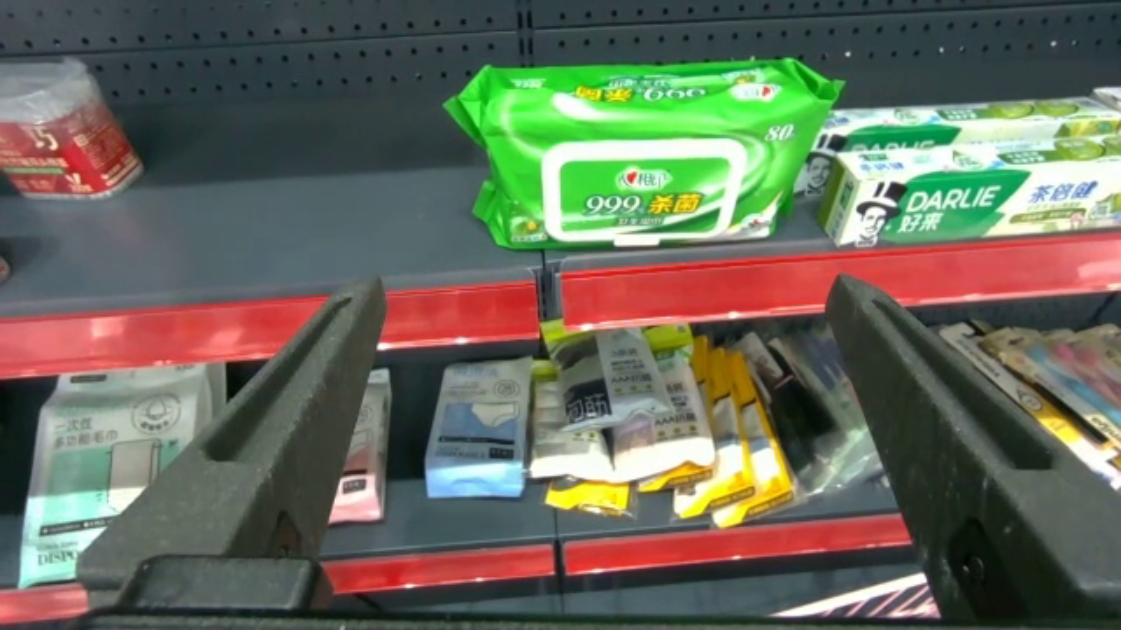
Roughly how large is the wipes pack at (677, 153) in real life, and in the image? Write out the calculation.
Real size ≈ 15.4 cm
Edges: (489, 159), (807, 150)
Apparent size = √((807 - 489)² + (159 - 150)²) = 318 px
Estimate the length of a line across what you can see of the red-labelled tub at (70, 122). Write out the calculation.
Real size ≈ 9.6 cm
Edges: (70, 58), (70, 196)
Apparent size = 196 - 58 = 138 px
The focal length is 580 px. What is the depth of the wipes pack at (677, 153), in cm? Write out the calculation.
Depth = focal length · real size / apparent size = 580 · 15.4 / 318 = 28.1 cm
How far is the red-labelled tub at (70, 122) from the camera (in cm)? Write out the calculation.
Depth = focal length · real size / apparent size = 580 · 9.6 / 138 = 40.3 cm
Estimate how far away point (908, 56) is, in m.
0.515
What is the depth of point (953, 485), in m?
0.084
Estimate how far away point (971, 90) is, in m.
0.483
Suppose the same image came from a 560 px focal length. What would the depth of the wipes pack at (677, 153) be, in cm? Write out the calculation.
Depth = focal length · real size / apparent size = 560 · 15.4 / 318 = 27.1 cm
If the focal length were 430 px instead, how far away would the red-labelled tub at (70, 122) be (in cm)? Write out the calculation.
Depth = focal length · real size / apparent size = 430 · 9.6 / 138 = 29.9 cm
